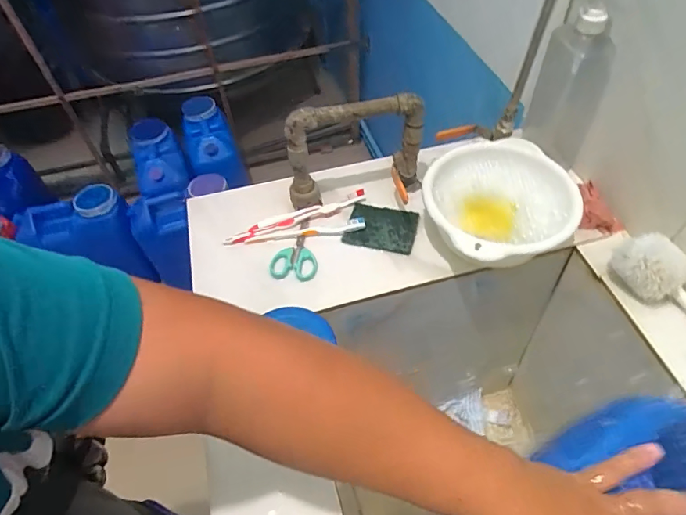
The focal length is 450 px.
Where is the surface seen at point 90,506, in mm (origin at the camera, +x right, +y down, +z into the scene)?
(-203, 200, 365)

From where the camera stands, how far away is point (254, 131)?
1.99 meters

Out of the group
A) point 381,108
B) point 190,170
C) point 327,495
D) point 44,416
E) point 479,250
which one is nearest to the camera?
point 44,416

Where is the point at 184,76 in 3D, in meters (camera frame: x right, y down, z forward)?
(-0.587, -0.674, 1.685)

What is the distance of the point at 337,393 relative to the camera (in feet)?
0.95

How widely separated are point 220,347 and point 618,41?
625mm

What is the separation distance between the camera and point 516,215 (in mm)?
627

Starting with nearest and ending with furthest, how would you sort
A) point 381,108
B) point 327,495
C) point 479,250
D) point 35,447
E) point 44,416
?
point 44,416 < point 35,447 < point 327,495 < point 479,250 < point 381,108

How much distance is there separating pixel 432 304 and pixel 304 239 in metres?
0.21

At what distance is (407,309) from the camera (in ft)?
2.15

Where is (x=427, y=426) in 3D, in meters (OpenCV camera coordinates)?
(0.056, 0.112, 0.295)

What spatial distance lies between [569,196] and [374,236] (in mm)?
268

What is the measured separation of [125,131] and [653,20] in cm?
178.7

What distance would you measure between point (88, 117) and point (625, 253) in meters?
1.91

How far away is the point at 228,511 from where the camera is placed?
0.45 meters

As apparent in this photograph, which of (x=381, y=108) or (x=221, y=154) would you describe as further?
(x=221, y=154)

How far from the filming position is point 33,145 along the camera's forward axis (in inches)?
73.88

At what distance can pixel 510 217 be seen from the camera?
2.003ft

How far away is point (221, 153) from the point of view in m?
1.60

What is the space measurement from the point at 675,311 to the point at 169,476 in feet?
2.76

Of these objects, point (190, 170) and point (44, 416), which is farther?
point (190, 170)

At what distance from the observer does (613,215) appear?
0.66 m
